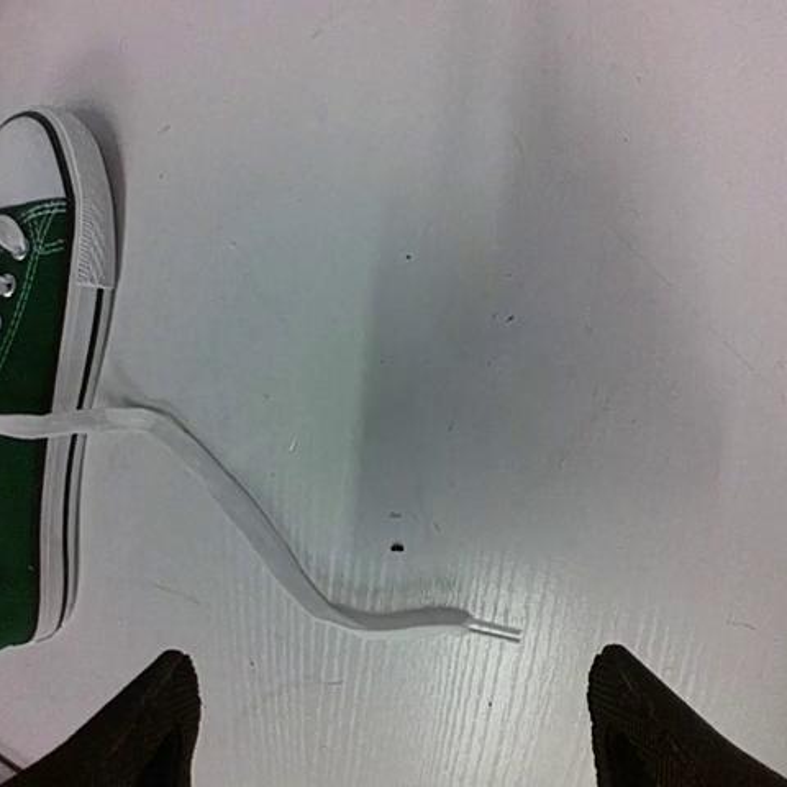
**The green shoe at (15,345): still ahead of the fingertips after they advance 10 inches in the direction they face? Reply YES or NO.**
NO

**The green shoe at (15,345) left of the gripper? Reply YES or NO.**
YES

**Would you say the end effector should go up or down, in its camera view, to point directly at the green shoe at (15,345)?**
Move up in the image.

